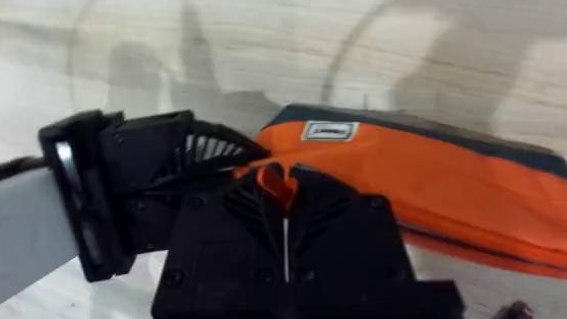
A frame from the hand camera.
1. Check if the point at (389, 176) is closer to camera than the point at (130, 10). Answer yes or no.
yes
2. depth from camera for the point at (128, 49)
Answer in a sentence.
Seen from the camera, the point at (128, 49) lies at a depth of 13.9 inches.
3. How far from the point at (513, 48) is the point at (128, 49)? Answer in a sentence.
The real-world distance between the point at (128, 49) and the point at (513, 48) is approximately 12.7 inches.
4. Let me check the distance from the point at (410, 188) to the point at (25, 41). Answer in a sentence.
The direct distance between the point at (410, 188) and the point at (25, 41) works out to 16.5 inches.
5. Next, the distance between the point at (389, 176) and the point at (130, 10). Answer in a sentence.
Measured point to point, the point at (389, 176) and the point at (130, 10) are 11.0 inches apart.
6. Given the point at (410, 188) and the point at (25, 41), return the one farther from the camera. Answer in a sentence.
Ranking the point at (410, 188) and the point at (25, 41) by depth, the farther comes out as the point at (25, 41).
